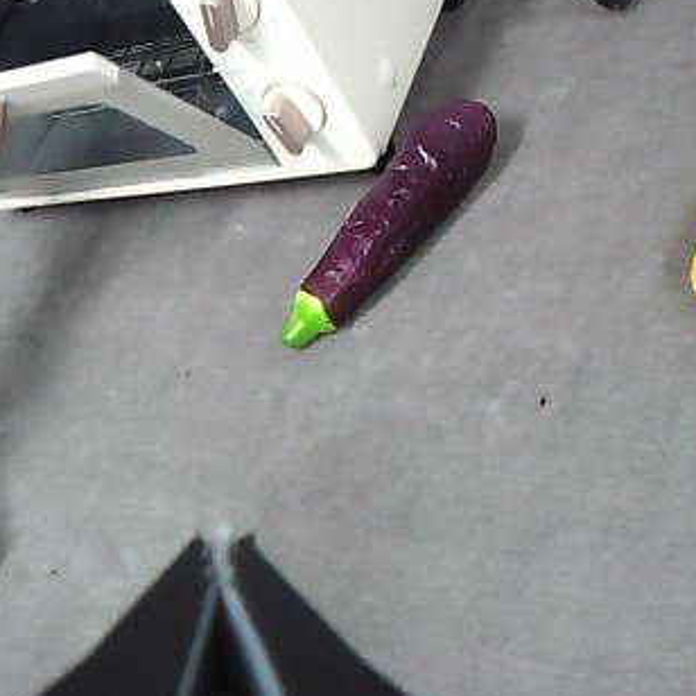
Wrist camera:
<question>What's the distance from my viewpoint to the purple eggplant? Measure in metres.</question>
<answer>In camera coordinates, the purple eggplant has a depth of 0.542 m.</answer>
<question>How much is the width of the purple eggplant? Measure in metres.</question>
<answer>In reality, the purple eggplant is 0.039 m wide.</answer>
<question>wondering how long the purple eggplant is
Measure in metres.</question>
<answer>Based on the photo, the length of the purple eggplant is estimated at 0.163 m.</answer>
